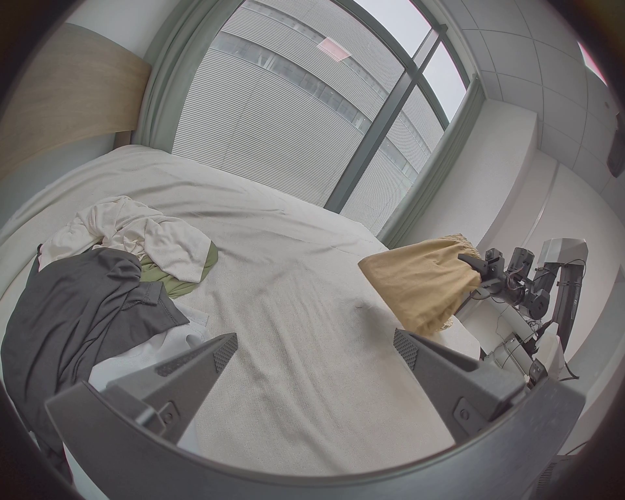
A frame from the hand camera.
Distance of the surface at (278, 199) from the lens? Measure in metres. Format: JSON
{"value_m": 0.954}
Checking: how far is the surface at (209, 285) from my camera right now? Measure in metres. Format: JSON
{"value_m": 0.282}
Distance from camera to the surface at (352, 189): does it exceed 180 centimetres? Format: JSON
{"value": false}
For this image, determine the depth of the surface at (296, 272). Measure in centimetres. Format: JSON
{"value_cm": 45.1}
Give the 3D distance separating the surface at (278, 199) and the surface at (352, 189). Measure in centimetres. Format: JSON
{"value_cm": 75.2}
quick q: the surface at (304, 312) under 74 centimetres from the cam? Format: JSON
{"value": true}
